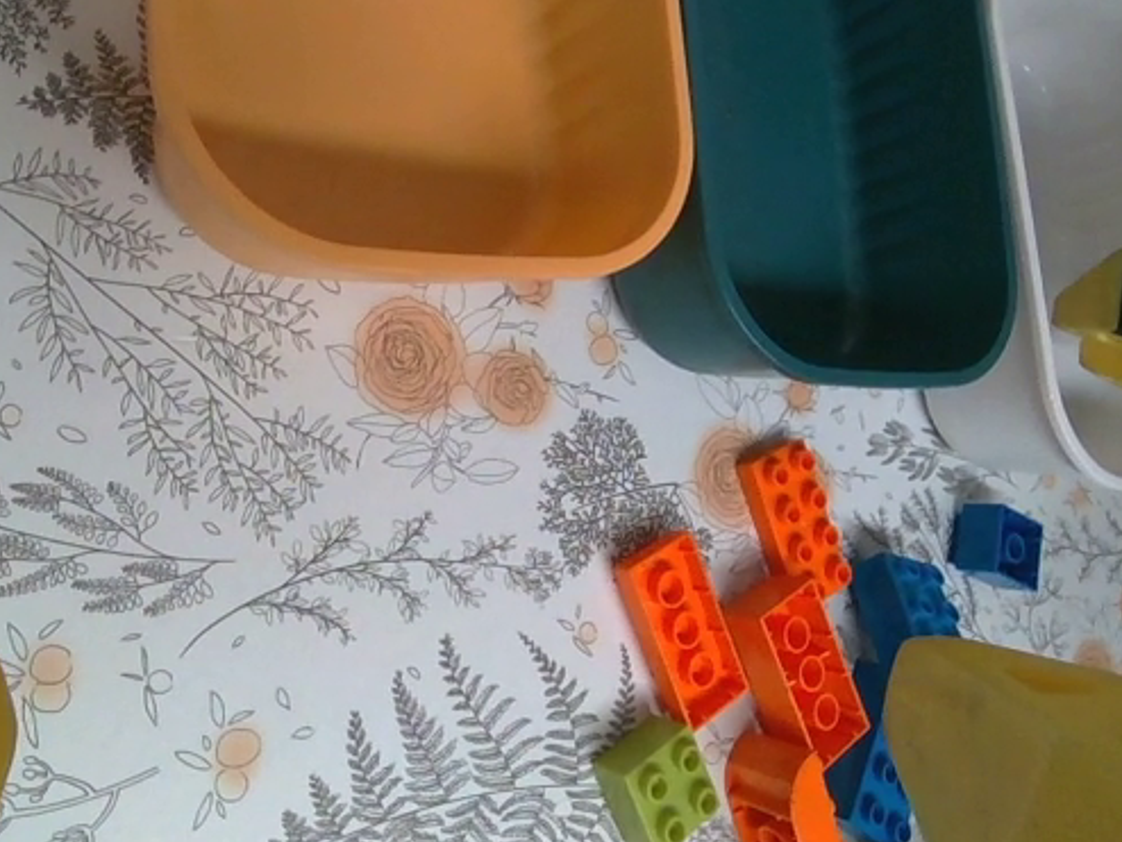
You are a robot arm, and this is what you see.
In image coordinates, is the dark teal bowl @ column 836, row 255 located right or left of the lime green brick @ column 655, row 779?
Right
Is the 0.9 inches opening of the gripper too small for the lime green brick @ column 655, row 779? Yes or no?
Yes
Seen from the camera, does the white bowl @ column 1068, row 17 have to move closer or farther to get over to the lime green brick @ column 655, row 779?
Closer
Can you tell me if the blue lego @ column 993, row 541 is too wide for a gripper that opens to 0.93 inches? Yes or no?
Yes
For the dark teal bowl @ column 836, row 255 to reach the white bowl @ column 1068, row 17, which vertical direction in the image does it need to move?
Up
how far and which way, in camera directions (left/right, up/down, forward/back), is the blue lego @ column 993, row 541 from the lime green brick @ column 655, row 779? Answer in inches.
Right: 7.0 inches; up: 2.2 inches; forward: 4.1 inches
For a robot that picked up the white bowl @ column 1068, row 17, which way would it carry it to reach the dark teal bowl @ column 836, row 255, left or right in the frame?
Left
